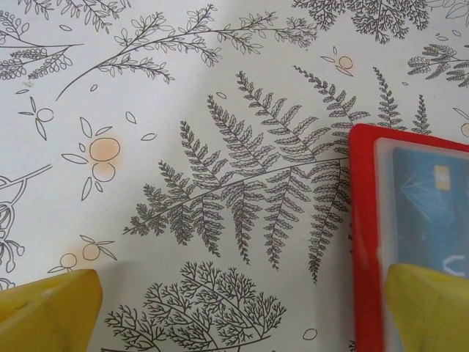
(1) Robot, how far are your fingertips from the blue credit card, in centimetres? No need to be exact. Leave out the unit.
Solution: 9
